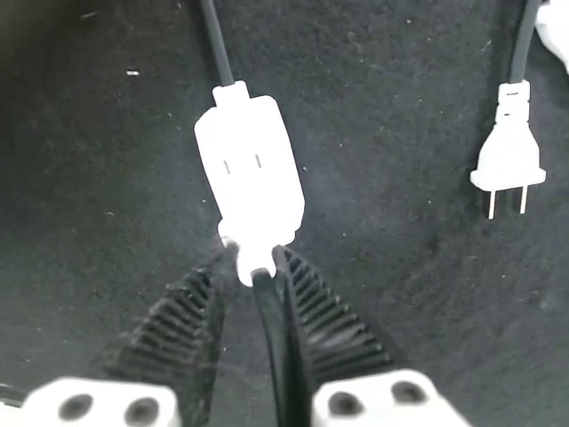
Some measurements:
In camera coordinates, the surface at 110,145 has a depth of 6.0 inches.
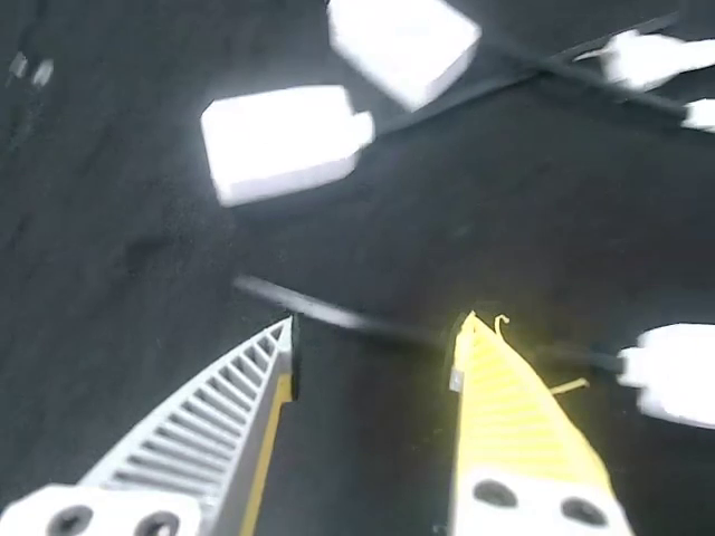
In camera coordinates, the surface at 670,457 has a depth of 6.1 inches.
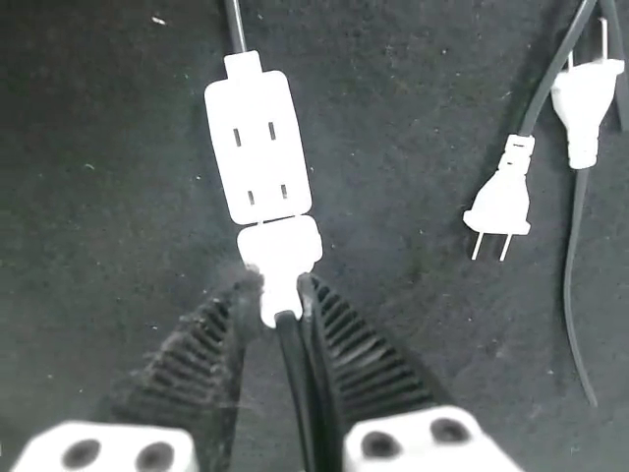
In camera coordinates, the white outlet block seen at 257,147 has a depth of 5.8 inches.
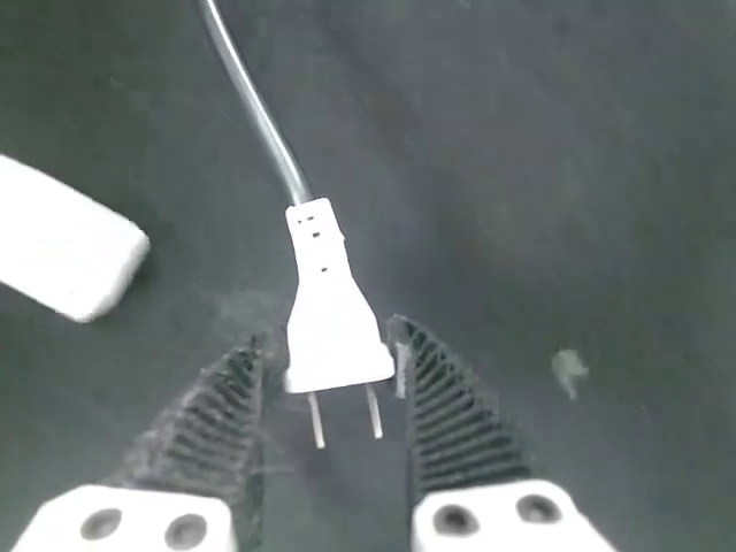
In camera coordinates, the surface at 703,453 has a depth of 7.8 inches.
